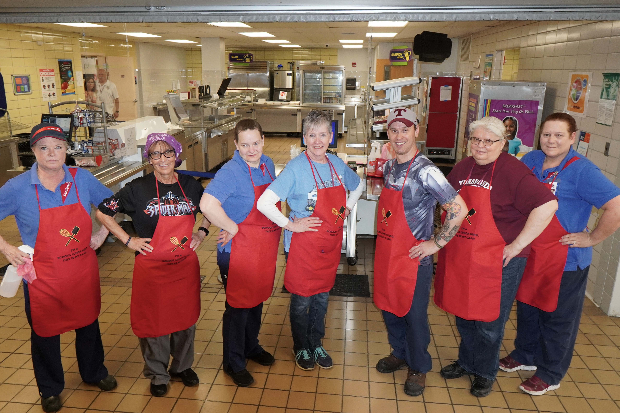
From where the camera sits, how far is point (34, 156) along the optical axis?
16.1 ft

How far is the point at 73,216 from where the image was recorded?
232 centimetres

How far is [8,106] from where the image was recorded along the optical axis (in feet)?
25.1

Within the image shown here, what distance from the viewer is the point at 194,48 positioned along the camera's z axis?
658 inches

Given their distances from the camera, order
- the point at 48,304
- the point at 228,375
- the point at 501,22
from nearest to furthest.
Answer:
the point at 48,304 → the point at 228,375 → the point at 501,22

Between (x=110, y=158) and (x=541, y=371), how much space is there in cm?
450

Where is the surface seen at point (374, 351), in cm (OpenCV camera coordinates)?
(43, 98, 309)

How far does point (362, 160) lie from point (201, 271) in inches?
82.9

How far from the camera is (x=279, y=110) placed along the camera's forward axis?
12066mm

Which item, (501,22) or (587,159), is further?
(501,22)

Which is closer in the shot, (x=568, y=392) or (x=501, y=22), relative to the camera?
(x=568, y=392)

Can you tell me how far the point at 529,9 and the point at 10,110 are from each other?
8.44 m

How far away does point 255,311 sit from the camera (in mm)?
2752

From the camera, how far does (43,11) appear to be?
74.5 inches

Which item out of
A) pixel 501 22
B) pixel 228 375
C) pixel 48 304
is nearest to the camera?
pixel 48 304

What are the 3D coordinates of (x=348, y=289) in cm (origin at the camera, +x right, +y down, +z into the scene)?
(33, 72, 398)

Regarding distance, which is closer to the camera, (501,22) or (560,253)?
(560,253)

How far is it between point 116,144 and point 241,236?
3216mm

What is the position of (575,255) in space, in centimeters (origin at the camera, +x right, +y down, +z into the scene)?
(144, 26, 251)

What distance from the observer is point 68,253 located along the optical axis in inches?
91.1

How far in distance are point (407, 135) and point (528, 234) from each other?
30.7 inches

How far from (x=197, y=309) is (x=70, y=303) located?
2.16ft

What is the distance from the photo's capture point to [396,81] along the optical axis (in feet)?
13.4
